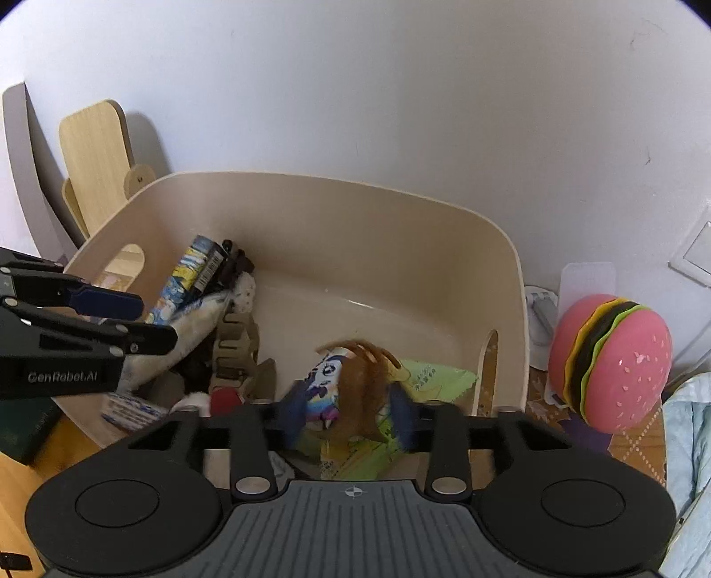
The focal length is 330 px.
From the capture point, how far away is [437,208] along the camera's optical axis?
186 millimetres

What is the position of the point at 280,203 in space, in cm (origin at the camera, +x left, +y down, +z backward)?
(5.3, -7.5, -21.8)

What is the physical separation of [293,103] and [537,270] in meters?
0.258

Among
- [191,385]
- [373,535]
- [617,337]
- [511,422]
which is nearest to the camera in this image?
[373,535]

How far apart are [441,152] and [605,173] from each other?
14.0cm

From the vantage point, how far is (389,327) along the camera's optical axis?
25.7cm

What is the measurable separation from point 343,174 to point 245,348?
6.17 inches

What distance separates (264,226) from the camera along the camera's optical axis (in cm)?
23.7

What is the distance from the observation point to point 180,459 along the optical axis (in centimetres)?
6.1

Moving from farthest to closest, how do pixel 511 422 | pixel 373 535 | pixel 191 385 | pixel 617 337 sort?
pixel 191 385
pixel 617 337
pixel 511 422
pixel 373 535

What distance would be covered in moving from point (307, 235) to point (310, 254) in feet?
0.056

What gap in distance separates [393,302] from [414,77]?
17.1 centimetres

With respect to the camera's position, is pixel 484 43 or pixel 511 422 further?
pixel 484 43

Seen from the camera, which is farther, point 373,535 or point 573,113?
point 573,113

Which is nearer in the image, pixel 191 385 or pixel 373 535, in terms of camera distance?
pixel 373 535

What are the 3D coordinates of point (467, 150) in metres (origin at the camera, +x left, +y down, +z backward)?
(-0.083, -0.120, -0.213)

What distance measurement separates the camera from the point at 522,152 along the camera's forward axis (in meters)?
0.202

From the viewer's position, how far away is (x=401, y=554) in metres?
0.039

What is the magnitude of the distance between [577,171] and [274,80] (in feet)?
0.801

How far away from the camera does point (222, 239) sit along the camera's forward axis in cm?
24.9

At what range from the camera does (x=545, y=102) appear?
166mm

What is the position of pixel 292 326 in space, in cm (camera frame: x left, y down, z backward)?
(5.0, 1.3, -25.4)

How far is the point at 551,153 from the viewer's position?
194 mm
